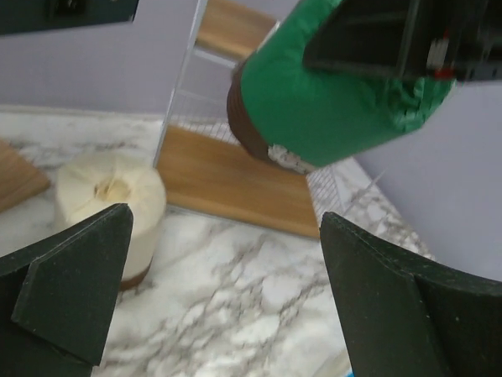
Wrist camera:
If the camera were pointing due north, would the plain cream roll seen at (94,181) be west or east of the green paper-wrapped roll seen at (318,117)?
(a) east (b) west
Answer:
b
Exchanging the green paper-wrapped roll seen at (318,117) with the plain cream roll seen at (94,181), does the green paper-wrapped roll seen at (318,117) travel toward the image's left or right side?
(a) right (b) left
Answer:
b
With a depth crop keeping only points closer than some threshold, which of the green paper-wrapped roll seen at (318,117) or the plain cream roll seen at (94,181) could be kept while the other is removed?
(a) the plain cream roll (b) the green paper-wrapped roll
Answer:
b
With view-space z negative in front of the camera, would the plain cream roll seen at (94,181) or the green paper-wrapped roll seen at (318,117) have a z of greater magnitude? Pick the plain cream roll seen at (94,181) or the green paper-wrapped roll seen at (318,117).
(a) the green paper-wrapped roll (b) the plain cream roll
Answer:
b
